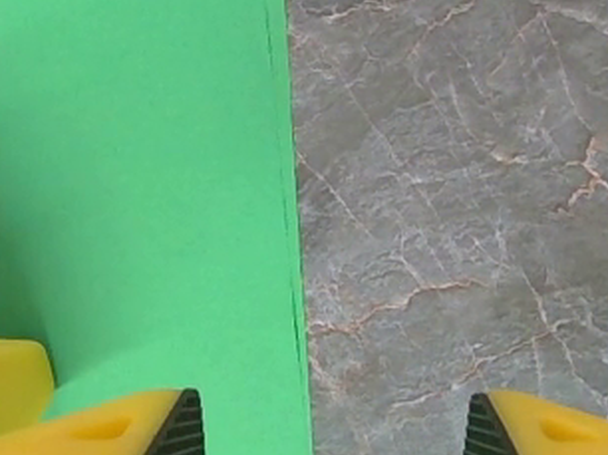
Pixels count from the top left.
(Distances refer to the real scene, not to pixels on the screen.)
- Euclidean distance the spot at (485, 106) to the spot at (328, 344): 0.064 m
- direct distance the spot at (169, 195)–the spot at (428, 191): 0.066 m
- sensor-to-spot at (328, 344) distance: 0.179 m
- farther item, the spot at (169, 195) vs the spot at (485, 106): the spot at (169, 195)
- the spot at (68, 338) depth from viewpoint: 0.206 m
